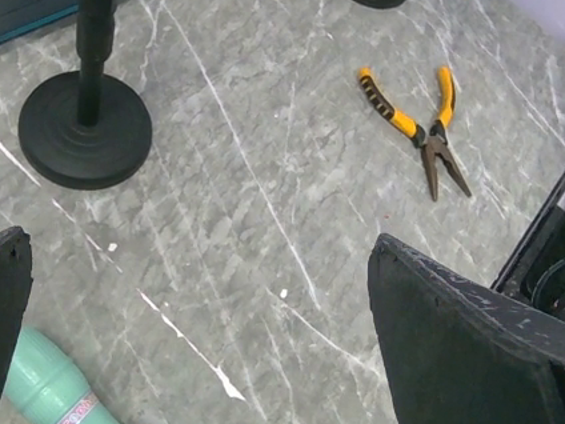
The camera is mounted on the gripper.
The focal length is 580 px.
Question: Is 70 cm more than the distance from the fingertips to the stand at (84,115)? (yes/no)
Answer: Yes

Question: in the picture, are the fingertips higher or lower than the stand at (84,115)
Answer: Lower

